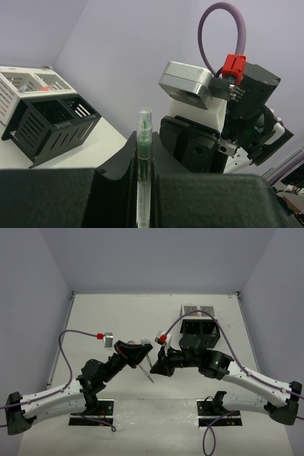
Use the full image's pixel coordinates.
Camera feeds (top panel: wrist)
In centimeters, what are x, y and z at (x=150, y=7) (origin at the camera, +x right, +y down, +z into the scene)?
(-1.6, -43.1, 73.3)

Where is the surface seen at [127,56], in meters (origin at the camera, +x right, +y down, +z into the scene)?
(-0.118, -0.252, 0.795)

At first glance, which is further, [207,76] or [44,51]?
[44,51]

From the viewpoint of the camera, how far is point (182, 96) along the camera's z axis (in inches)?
6.33

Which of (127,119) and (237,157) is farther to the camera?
(127,119)

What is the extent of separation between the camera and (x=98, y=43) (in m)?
0.827

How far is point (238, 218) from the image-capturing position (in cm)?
3.0

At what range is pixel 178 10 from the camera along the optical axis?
70.3 centimetres

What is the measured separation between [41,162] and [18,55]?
51.6 centimetres

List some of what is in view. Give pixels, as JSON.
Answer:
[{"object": "white container", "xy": [19, 90]}, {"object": "clear-barrelled green marker", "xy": [144, 128]}]

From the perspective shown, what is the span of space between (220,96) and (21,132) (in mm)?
469

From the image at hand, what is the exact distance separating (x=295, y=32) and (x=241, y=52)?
63.0 cm

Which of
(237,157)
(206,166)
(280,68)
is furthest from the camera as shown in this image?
(280,68)

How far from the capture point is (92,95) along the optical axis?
2.875 ft

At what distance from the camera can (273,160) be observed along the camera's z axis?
68.2cm

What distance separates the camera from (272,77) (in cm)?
20.8

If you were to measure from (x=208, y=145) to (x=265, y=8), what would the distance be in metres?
0.683

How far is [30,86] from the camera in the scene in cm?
49.6
